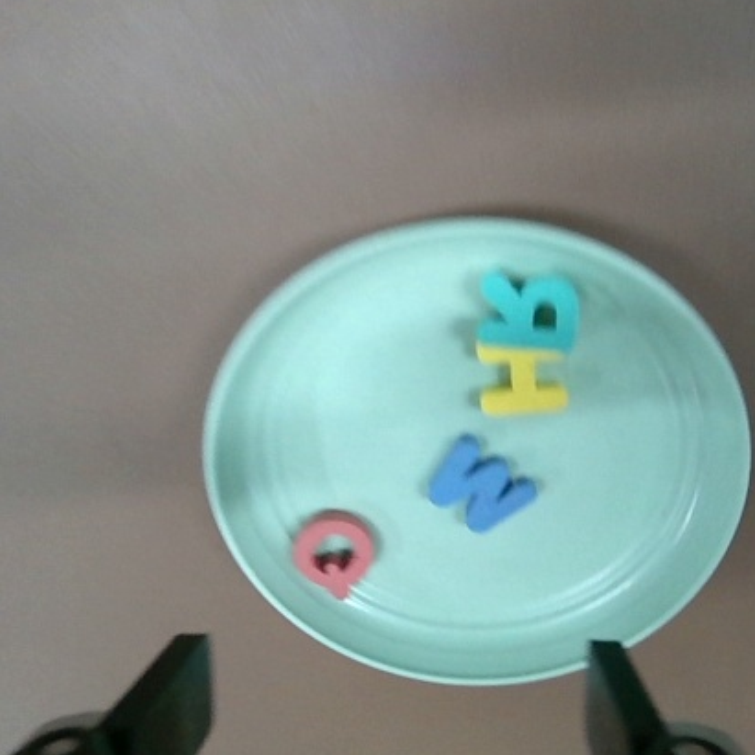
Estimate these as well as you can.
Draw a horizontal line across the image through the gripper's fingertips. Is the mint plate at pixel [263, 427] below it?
no
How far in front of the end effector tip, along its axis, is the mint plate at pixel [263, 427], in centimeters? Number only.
11
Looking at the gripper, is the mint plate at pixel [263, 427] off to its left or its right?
left
